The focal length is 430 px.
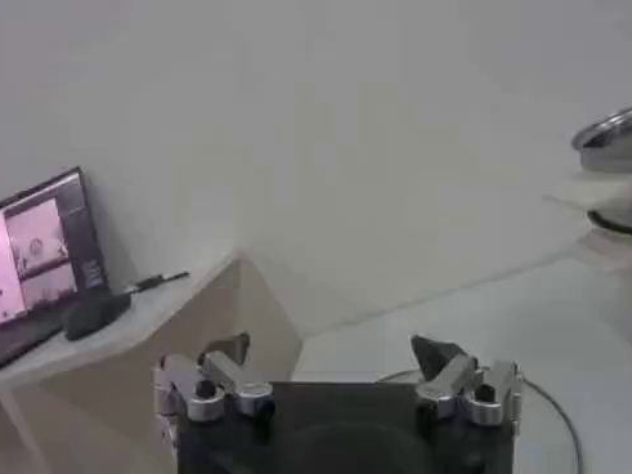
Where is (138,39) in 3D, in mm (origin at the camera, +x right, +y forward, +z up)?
(-308, 730, 343)

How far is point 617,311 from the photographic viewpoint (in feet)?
1.646

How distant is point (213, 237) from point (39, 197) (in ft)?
1.169

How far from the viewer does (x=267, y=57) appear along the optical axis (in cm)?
69.7

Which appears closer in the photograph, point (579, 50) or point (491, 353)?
point (491, 353)

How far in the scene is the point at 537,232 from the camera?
2.237 feet

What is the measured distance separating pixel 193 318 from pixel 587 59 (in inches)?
31.18

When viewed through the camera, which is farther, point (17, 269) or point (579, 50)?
point (17, 269)

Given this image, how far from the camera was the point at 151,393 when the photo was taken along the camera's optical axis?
2.952 ft

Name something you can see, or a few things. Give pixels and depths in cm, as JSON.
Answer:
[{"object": "laptop", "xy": [17, 263], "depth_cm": 82.4}]

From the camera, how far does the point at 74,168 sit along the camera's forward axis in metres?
0.808

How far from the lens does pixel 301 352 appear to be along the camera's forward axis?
75.0 centimetres

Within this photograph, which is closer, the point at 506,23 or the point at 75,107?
the point at 506,23

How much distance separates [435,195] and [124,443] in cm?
86.4

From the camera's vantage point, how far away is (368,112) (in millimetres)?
687

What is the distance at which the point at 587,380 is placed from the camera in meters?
0.422

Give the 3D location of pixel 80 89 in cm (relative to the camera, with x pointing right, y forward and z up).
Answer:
(-43.2, 77.1, 27.0)

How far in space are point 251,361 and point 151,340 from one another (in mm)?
214
